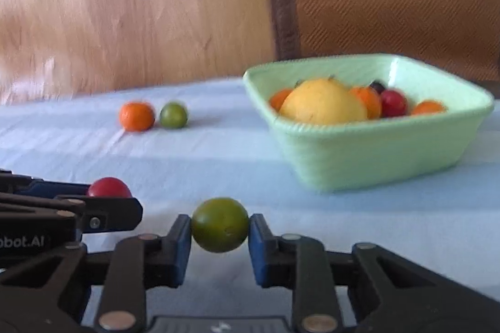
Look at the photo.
1. How wide is the green fruit near (174, 116), so I know how far to open the claw in cm?
about 2.9 centimetres
2. Give me the depth of the light green basket. Answer in cm.
about 18.9 centimetres
3. What's the straight distance from the orange fruit near (136, 116) over to the large yellow fruit near (323, 101) in cm?
about 20.3 centimetres
4. How far would I have to move to get from the green fruit near (174, 116) to the green tomato near (220, 224) in a straight line in cm?
about 21.9 centimetres
